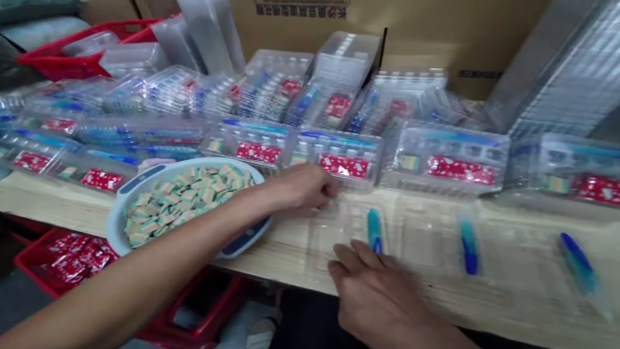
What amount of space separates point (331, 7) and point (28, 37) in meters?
1.044

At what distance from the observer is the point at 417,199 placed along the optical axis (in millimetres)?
508

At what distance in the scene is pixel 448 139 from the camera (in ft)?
1.460

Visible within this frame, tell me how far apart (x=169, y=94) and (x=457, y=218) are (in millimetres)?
631

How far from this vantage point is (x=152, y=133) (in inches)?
21.68

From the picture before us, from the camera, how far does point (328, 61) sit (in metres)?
0.566

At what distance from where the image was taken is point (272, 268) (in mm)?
423

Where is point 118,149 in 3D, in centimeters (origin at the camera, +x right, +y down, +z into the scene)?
(-41.5, -7.2, 60.2)

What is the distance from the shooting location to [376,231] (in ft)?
1.478

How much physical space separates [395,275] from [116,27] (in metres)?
1.416

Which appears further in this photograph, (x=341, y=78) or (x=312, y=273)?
(x=341, y=78)

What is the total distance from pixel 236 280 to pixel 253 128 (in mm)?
608

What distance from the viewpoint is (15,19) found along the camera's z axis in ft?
2.578

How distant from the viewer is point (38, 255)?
60.7cm

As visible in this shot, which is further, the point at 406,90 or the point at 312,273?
the point at 406,90

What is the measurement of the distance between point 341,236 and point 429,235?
0.123 meters

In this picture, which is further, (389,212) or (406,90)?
(406,90)

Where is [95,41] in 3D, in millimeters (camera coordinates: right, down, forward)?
(-756, -619, 908)

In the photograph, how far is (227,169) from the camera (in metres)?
0.487

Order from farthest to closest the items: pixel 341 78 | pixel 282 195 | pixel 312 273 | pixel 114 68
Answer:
pixel 114 68 → pixel 341 78 → pixel 312 273 → pixel 282 195

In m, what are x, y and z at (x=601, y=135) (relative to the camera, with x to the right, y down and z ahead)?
(0.475, -0.089, 0.532)

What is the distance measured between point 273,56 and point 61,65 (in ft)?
2.394

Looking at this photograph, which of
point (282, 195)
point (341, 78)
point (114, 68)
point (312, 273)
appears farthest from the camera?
point (114, 68)
